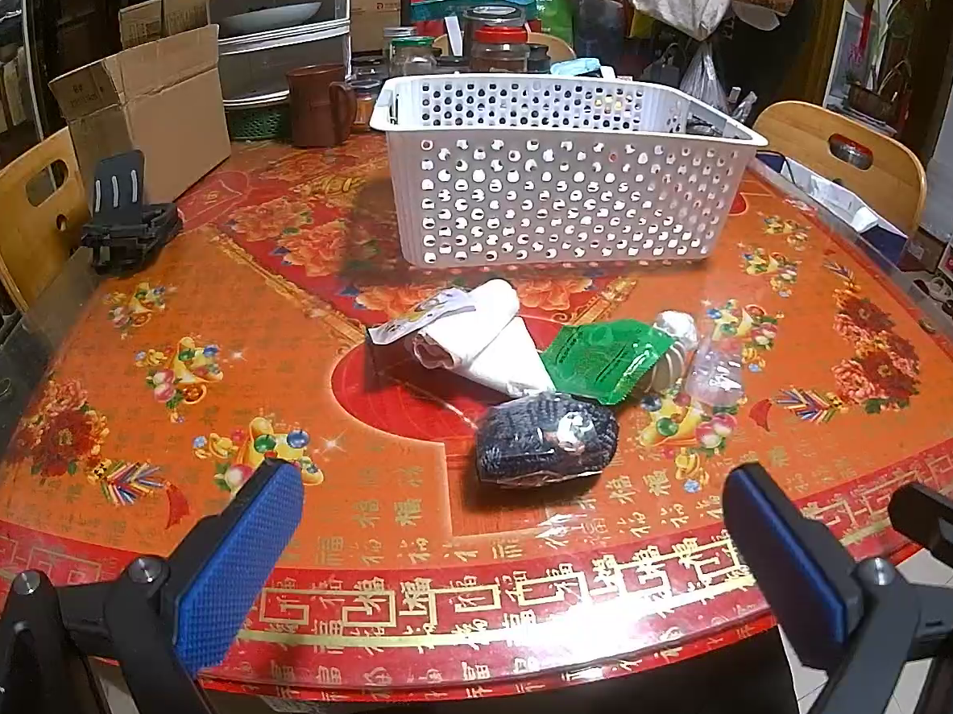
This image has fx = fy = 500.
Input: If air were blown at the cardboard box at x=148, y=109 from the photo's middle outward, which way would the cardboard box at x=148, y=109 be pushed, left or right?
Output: left
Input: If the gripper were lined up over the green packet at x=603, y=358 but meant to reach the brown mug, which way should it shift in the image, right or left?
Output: left
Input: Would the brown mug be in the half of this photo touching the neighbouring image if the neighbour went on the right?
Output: no
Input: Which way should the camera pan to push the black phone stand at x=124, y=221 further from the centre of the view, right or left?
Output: right
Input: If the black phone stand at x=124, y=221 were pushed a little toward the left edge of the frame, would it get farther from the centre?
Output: yes
